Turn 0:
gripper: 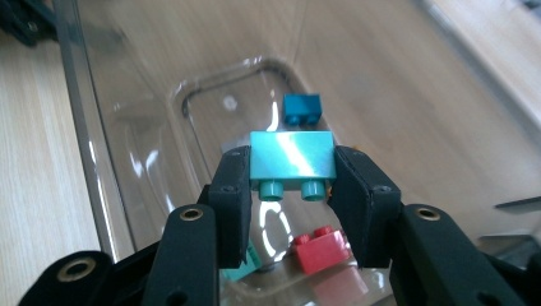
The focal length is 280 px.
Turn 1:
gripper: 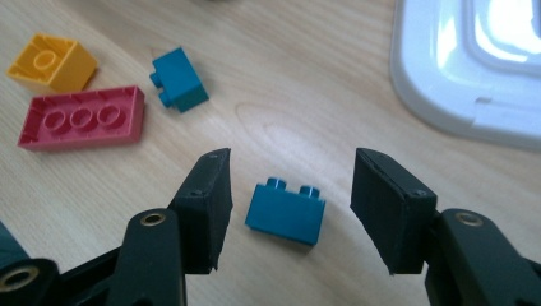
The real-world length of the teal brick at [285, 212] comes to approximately three centimetres.
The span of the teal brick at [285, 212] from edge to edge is two centimetres.
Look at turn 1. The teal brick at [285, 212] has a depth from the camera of twelve centimetres.
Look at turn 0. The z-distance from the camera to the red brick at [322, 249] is eighteen centimetres.
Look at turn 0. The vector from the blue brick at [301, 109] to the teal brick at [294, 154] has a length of fourteen centimetres.
